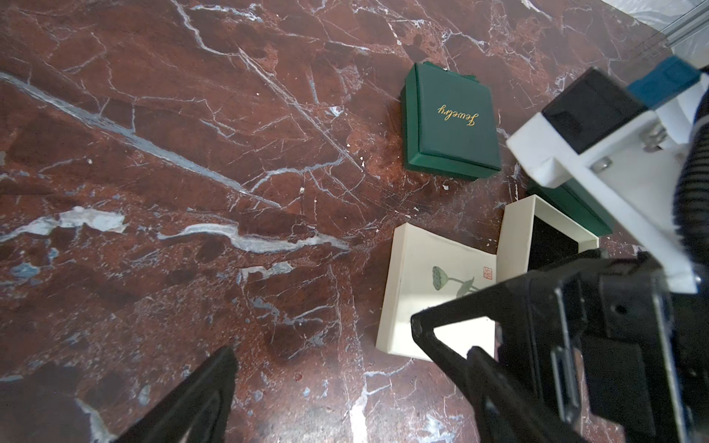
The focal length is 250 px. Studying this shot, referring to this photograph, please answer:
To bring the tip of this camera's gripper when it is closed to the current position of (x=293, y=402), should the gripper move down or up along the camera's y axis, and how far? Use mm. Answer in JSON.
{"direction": "down", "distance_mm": 58}

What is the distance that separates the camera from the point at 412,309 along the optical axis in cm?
17.5

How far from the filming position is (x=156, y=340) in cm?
14.5

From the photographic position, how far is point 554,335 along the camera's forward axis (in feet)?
0.26

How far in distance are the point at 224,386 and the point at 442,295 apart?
0.492 feet

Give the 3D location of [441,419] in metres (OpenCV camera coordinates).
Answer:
(0.066, 0.138, 0.185)

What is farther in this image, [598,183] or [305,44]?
[305,44]

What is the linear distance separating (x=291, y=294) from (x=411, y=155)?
140 millimetres

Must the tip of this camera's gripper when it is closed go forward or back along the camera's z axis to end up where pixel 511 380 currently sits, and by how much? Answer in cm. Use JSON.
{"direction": "back", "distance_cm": 2.0}

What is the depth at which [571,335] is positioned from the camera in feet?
0.29

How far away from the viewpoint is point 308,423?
0.16m

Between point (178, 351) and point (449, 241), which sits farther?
point (449, 241)

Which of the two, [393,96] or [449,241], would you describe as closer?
[449,241]

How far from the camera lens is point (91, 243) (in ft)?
0.48

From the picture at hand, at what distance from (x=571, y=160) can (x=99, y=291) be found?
10.14 inches

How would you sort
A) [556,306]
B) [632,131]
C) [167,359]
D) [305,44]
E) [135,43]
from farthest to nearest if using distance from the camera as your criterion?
[305,44]
[135,43]
[167,359]
[632,131]
[556,306]

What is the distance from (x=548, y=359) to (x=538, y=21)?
496 mm

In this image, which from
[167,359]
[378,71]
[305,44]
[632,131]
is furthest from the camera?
[378,71]

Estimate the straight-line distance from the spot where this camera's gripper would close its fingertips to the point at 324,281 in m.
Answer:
0.09

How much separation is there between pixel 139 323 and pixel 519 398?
0.19m

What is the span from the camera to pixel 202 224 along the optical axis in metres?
0.17

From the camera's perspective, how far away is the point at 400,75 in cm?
26.0

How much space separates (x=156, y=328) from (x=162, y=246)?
0.05 metres

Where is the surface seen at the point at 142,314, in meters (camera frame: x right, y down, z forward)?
(-0.123, 0.052, 0.146)

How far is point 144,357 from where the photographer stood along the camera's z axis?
141mm

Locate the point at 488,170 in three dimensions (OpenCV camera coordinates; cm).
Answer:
(12.2, -4.2, 22.3)

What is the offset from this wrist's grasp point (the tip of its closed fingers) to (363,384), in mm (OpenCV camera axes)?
(7, 57, 78)
